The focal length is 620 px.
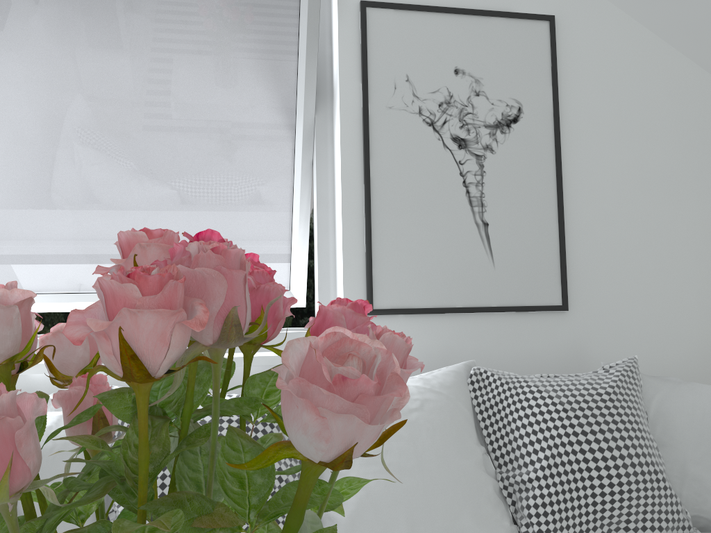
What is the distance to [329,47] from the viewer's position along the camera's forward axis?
222 centimetres

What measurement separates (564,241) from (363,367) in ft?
6.71

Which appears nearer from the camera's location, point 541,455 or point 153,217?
point 541,455

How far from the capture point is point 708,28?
218 centimetres

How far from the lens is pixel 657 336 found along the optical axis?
87.9 inches

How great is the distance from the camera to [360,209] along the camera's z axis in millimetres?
2057

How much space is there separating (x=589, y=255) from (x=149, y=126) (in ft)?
5.31

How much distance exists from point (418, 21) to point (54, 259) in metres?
1.58

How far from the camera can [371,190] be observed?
2.06 m

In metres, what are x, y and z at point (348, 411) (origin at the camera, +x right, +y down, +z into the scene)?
(0.00, 0.06, 0.25)

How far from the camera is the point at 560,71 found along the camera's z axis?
2241mm

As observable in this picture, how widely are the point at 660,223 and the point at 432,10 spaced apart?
1137mm

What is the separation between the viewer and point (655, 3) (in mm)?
2200

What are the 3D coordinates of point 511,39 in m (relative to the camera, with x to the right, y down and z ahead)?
(0.56, -0.81, 2.20)

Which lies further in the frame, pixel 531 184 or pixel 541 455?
pixel 531 184

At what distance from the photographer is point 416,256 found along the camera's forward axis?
2.07 metres

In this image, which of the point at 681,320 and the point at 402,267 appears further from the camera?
the point at 681,320

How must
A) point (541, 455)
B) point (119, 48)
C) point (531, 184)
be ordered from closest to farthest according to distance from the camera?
point (541, 455) < point (119, 48) < point (531, 184)

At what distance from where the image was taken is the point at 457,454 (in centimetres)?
151

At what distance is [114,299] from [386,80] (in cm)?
192

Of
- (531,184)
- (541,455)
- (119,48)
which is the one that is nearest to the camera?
(541,455)

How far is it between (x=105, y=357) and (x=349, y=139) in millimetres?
1829

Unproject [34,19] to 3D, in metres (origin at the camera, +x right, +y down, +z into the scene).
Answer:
(-1.01, -0.78, 1.94)
